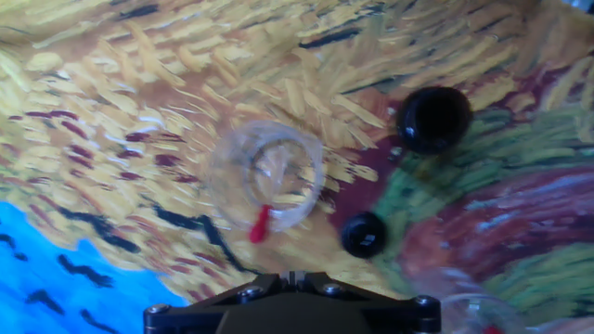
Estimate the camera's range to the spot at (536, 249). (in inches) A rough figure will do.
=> 15 inches
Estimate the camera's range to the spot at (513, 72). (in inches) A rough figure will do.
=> 16 inches
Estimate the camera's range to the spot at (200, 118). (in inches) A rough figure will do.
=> 17 inches
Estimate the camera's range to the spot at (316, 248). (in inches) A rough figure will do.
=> 16 inches
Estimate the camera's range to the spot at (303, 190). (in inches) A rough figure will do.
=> 16 inches
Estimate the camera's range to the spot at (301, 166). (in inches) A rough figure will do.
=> 16 inches
